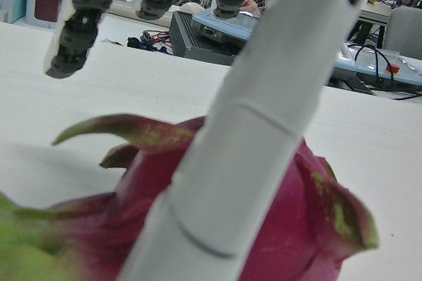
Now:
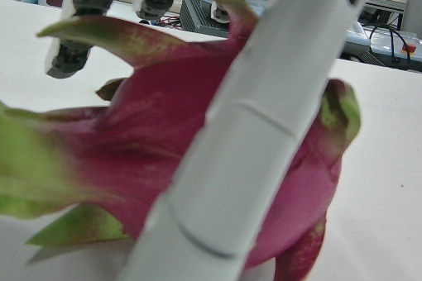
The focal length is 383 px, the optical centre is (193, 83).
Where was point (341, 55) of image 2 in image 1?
[330, 80]
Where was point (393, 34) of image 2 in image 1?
[377, 54]
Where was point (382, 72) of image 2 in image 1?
[370, 102]
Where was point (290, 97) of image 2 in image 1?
moved
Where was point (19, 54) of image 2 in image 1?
[11, 89]
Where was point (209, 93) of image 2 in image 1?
hidden
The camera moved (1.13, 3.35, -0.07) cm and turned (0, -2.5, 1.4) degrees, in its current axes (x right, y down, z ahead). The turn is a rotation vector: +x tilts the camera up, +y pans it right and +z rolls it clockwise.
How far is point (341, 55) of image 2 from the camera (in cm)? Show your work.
Match in image 1: (330, 80)
Lens distortion: small
With the camera's turn undone = (330, 80) rotated by (0, 2.5, -1.4) degrees = (349, 76)
Shift in y = 76 - 55 = 21 px
Pixels from centre = 76 - 83 = -7 px
Depth = (focal length * move down - pixels from centre * move ahead) / shift = (383 * 3.35 - (-7) * (-0.07)) / 21 = (1283.05 - 0.49) / 21 = 1282.56 / 21 = 61.1 cm
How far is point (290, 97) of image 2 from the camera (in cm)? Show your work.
Match in image 1: it moved, so can't triangulate
Depth: about 6.8 cm
